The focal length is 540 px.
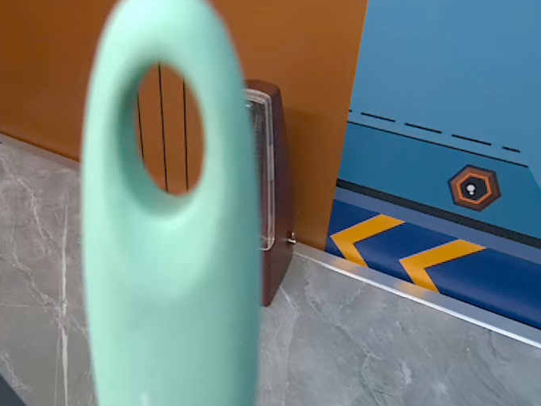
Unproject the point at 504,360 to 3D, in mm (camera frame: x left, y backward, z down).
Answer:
(-220, -541, 145)

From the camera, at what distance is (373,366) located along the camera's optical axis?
0.522 m

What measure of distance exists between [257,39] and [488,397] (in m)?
0.398

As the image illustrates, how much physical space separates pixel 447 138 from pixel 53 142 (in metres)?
0.573

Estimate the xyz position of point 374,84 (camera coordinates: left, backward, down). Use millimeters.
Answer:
(-94, -570, -102)

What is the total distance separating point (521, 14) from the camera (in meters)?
0.496

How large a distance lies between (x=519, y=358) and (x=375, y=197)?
207 millimetres

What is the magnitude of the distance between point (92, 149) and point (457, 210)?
0.574m

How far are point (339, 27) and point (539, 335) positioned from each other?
34.5 centimetres

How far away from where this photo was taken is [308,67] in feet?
1.938

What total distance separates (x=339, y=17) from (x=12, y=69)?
50.5 centimetres

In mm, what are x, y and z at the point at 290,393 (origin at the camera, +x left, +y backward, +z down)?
(-16, -486, 165)

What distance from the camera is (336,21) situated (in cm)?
55.8

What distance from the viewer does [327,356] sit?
0.526 m

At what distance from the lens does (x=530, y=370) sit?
21.03 inches

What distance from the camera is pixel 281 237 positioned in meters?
0.573

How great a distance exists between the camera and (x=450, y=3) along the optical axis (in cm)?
51.2

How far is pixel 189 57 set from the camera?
0.174 feet
